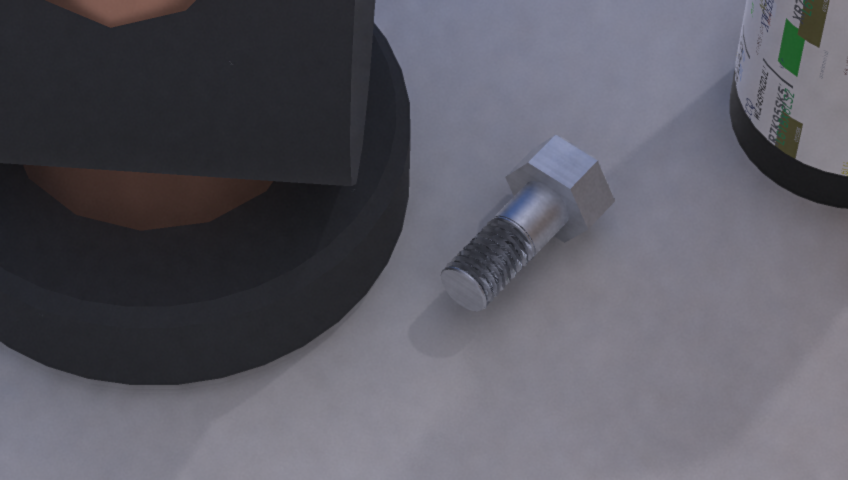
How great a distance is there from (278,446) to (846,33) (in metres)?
0.185

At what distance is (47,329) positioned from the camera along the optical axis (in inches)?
27.78

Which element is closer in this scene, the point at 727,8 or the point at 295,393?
the point at 295,393

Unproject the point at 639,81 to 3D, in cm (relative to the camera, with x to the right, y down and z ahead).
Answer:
(6.3, -4.6, 78.9)

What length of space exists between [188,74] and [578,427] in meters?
0.152

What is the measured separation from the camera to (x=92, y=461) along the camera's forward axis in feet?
2.324

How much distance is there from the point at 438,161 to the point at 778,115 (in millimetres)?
98

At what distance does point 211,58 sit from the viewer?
2.100ft

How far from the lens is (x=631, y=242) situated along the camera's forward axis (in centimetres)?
75.4

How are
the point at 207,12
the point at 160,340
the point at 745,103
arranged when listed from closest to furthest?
the point at 207,12 → the point at 160,340 → the point at 745,103

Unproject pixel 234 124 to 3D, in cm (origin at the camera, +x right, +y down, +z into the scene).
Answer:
(-4.6, -2.8, 65.3)

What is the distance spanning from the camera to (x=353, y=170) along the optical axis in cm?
68.1

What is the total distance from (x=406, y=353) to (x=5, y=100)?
0.140 metres

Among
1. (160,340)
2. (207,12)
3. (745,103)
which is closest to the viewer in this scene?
(207,12)

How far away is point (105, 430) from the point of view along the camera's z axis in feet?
2.343

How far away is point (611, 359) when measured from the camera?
2.398ft

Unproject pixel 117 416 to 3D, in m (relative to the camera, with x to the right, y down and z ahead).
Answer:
(-0.082, 0.047, 0.717)

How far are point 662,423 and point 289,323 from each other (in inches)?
4.06

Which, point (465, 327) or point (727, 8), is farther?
point (727, 8)

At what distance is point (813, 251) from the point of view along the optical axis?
75.4 cm

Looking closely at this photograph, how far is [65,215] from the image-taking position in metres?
0.712

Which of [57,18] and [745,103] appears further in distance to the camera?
[745,103]

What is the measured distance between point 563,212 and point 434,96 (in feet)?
0.216
